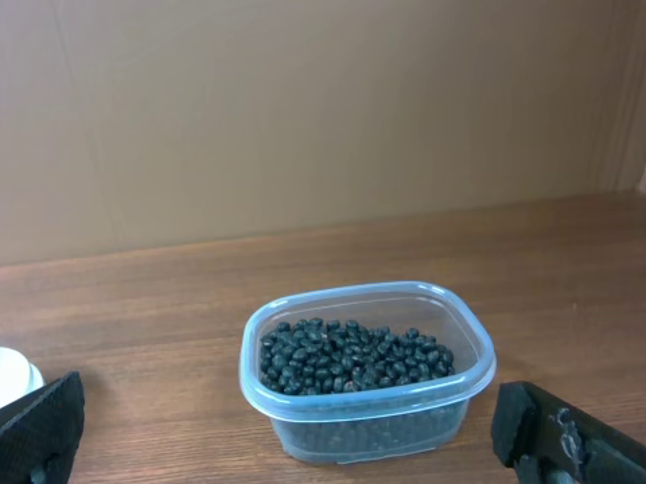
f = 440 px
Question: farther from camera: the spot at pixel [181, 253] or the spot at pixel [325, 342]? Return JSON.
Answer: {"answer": "spot at pixel [181, 253]"}

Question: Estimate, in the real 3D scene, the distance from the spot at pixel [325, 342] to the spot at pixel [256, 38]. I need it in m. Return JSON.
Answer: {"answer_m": 0.40}

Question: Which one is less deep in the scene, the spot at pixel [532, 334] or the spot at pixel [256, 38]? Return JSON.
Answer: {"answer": "spot at pixel [532, 334]"}

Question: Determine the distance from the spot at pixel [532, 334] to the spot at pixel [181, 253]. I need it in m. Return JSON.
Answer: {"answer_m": 0.44}

